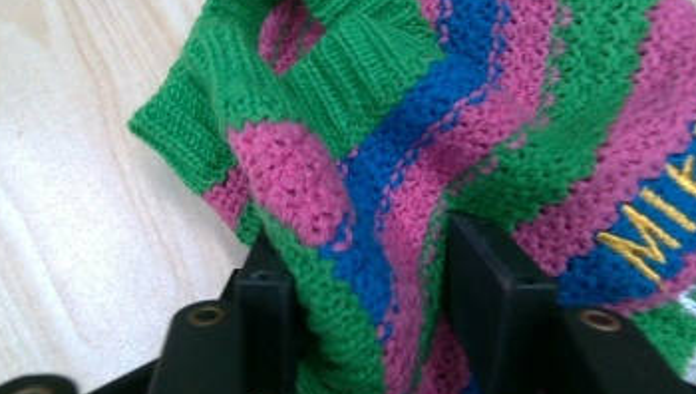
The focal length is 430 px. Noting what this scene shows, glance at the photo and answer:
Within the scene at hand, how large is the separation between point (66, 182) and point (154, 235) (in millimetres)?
29

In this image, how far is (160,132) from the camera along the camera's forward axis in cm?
9.0

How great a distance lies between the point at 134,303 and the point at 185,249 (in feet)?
0.062

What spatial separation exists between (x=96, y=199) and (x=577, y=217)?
4.56 inches

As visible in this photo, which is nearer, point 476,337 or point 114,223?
point 476,337

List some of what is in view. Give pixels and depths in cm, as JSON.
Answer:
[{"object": "knit", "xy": [380, 273], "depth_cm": 7.3}]

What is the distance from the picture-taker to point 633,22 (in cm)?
8.2

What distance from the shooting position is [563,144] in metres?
0.079

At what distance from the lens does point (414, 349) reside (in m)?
0.077

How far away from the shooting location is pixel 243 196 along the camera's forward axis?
0.090 m

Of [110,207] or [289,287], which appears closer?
[289,287]

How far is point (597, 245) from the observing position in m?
0.078

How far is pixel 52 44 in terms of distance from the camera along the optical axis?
12.5cm

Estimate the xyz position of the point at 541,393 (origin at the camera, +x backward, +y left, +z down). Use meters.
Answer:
(-0.069, -0.031, 0.032)

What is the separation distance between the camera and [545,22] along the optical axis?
0.285 feet

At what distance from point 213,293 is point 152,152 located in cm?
4.3

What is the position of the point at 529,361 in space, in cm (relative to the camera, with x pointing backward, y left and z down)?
(-6.8, -2.9, 2.6)
